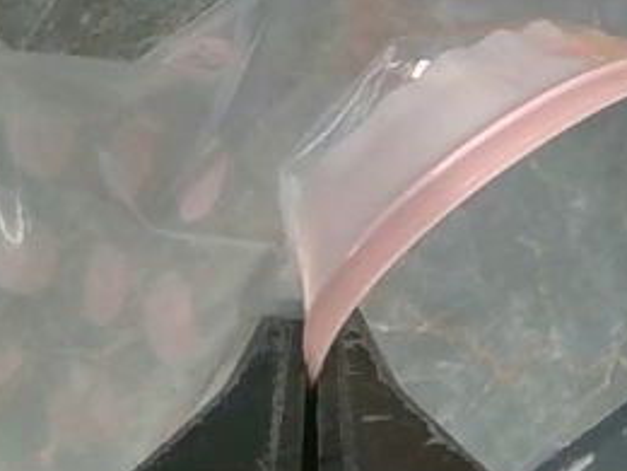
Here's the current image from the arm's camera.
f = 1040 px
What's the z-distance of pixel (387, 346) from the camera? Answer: about 41.6 centimeters
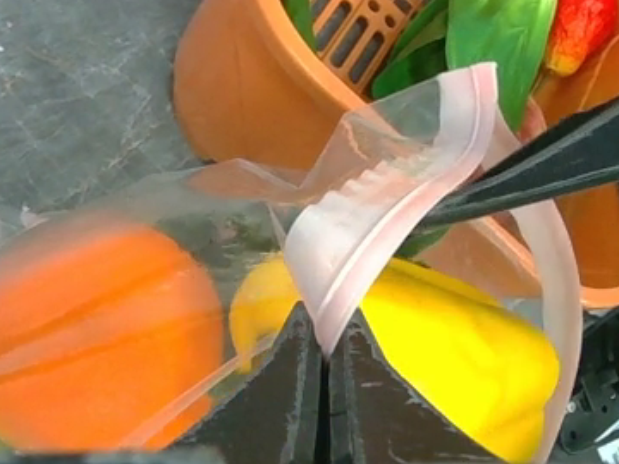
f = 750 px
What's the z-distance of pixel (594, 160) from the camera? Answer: about 16.8 centimeters
